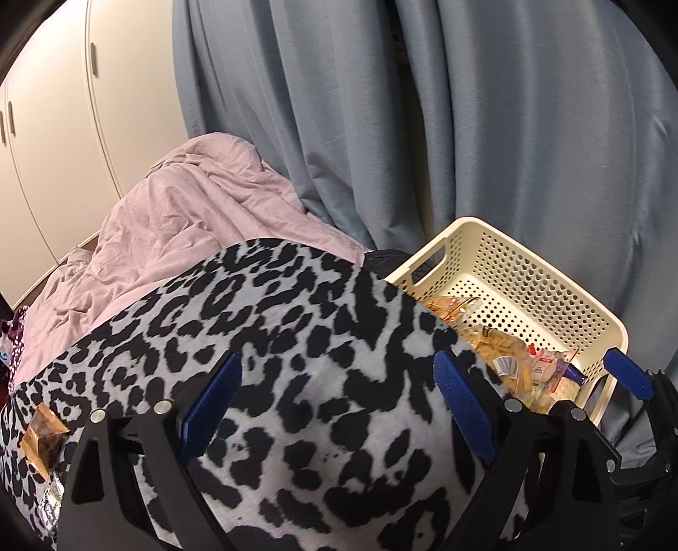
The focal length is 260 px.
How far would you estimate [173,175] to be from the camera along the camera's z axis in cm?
62.5

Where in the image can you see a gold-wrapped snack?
[43,437]

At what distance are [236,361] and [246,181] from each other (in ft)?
2.397

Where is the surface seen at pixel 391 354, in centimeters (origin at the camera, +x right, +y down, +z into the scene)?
(4.0, 5.5, 18.6)

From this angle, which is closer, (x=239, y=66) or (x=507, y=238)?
(x=507, y=238)

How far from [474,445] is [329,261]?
0.718ft

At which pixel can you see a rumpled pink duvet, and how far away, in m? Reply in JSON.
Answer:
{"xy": [182, 212], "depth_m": 0.574}

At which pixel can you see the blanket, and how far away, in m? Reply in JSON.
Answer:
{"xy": [297, 339], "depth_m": 0.199}

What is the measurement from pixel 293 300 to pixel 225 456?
0.143 m

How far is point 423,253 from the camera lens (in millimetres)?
303

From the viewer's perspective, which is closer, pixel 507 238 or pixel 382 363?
pixel 382 363

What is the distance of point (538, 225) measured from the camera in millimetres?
294

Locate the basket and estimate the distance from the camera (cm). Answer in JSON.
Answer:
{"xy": [521, 263], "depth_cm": 27.9}

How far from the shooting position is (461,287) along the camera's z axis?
1.232 ft

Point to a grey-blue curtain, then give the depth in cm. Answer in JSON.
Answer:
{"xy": [466, 127], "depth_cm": 24.9}

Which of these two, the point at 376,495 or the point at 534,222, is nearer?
the point at 376,495

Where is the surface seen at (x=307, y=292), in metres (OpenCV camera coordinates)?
(-0.028, 0.011, 0.235)

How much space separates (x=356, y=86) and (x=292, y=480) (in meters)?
0.415

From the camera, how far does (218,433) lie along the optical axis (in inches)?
5.61

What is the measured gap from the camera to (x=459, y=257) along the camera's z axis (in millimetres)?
362

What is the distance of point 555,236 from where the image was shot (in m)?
0.263

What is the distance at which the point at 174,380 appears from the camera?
170mm
